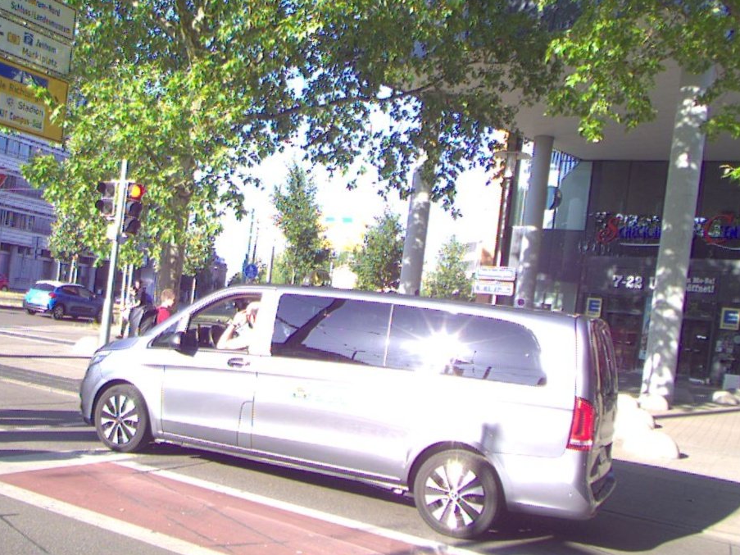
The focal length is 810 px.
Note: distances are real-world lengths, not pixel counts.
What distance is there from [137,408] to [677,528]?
5451mm

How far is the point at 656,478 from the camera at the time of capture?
1054cm

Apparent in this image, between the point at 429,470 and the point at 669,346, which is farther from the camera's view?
the point at 669,346

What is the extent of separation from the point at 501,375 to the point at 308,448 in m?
1.77

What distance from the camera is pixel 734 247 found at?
38497 mm

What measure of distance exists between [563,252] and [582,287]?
3751mm

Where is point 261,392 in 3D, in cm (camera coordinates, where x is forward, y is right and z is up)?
(724, -99, -100)

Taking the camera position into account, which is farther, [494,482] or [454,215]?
[454,215]

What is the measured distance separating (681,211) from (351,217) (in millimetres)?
27039

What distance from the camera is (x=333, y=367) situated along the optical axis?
7.00m

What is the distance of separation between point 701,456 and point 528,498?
907 centimetres

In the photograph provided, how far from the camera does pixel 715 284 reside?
1343 inches

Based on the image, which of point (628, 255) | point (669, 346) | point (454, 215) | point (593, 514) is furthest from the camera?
point (628, 255)

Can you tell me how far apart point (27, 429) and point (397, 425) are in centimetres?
423

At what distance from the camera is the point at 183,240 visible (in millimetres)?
17387

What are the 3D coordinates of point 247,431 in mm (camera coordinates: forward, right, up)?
(7340, -1141, -1369)

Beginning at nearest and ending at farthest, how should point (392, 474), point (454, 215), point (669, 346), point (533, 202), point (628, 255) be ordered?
point (392, 474)
point (454, 215)
point (669, 346)
point (533, 202)
point (628, 255)

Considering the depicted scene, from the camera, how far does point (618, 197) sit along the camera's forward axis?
42626mm

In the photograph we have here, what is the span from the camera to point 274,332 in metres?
7.38

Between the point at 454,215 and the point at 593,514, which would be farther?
the point at 454,215

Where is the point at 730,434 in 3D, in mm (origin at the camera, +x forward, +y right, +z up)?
(19386, 7753, -3359)

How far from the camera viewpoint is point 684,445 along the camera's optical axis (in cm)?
1596

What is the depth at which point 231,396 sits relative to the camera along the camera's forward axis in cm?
739
